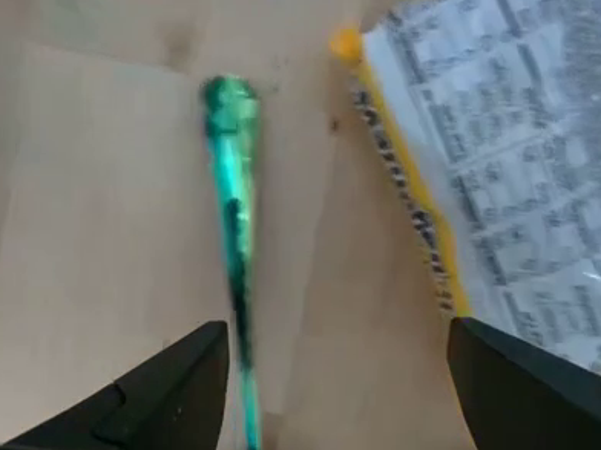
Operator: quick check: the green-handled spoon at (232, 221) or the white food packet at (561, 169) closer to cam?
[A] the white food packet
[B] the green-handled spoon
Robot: A
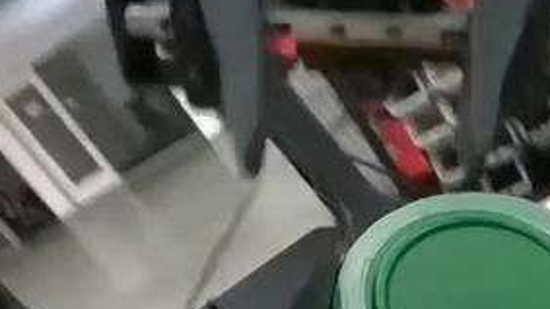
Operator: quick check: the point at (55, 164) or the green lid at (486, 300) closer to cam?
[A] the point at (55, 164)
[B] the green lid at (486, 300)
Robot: B
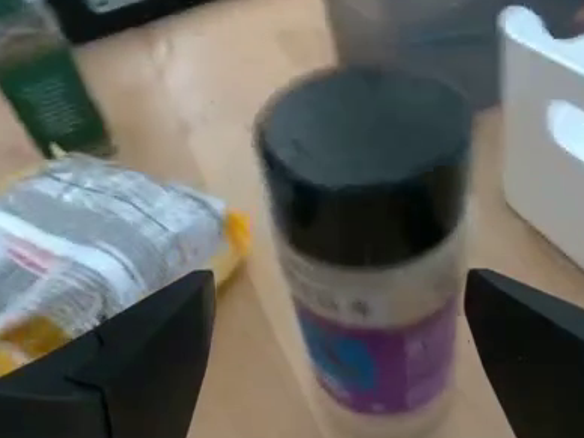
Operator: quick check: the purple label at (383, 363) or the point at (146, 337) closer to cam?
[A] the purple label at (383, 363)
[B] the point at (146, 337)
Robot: B
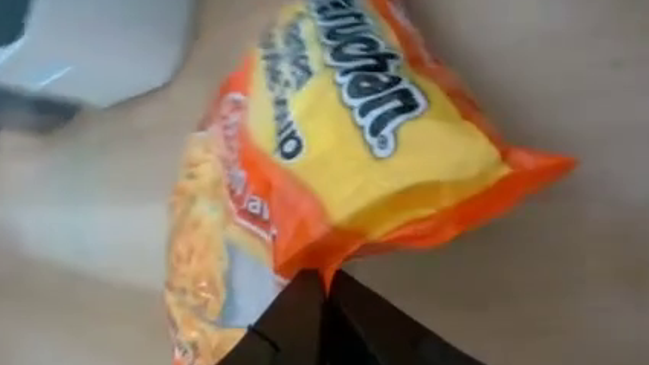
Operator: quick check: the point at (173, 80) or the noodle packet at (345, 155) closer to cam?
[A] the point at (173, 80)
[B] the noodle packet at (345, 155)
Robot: B
